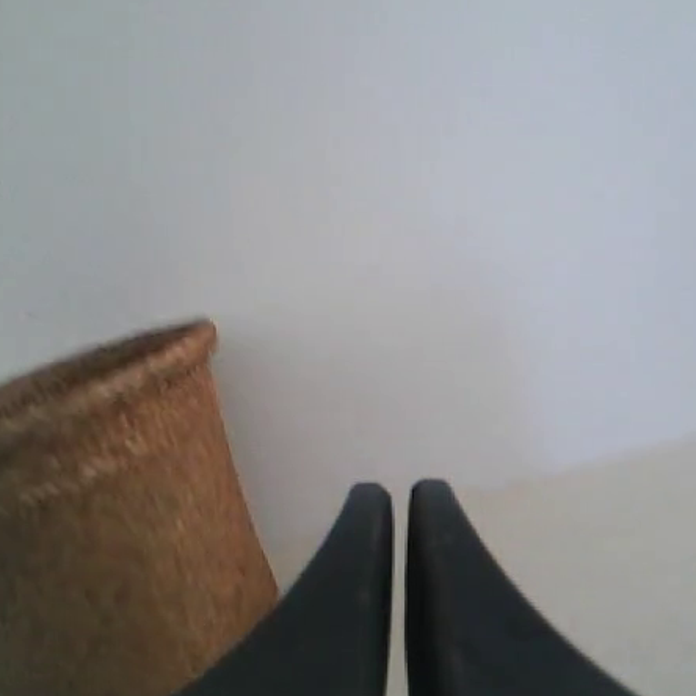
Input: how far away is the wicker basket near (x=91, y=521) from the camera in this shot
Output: The camera is 486 millimeters from the wicker basket near (x=91, y=521).
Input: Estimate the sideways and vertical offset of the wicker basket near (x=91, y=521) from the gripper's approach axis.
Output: Aligning the claw with the wicker basket near (x=91, y=521) in gripper coordinates takes 189 millimeters left and 210 millimeters down.
